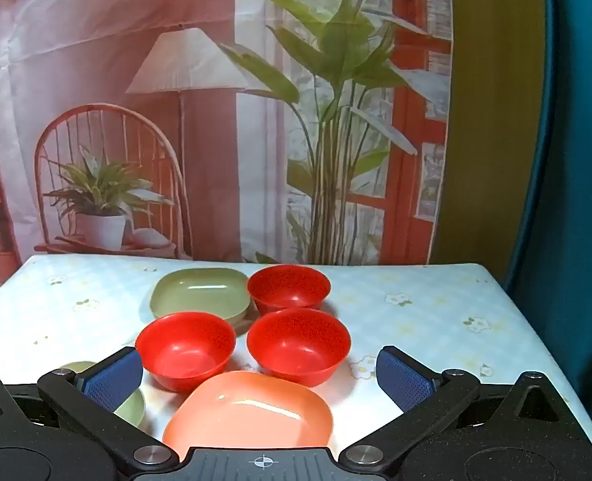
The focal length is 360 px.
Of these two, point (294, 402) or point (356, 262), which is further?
point (356, 262)

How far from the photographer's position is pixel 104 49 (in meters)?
0.585

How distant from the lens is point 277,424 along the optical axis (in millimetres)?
334

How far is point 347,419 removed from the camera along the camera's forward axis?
0.350 m

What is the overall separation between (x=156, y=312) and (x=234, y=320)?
0.118 meters

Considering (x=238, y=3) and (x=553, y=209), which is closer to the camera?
(x=553, y=209)

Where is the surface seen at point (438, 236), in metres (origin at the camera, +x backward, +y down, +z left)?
(-0.700, -0.010, -0.291)

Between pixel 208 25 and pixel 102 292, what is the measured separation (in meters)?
0.519

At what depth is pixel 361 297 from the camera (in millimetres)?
572

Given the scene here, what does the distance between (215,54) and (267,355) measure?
1.716 feet

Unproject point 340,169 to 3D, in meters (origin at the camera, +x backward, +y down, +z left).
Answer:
(-0.666, -0.133, -0.083)

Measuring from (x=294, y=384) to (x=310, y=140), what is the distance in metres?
0.446

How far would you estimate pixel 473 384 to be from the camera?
0.079 metres

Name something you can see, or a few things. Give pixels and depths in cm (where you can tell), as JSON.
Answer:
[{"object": "table", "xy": [421, 308], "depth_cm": 54.2}, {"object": "green plate", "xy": [199, 294], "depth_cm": 55.2}, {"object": "salmon plate", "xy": [249, 414], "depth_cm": 34.3}, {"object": "printed backdrop", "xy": [180, 95], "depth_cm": 62.6}, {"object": "teal curtain", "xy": [590, 167]}]

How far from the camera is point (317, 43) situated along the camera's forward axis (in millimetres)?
575

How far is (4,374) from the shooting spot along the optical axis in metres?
0.347

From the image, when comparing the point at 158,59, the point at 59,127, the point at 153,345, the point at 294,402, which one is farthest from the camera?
the point at 59,127

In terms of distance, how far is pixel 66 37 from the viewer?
57.1 centimetres
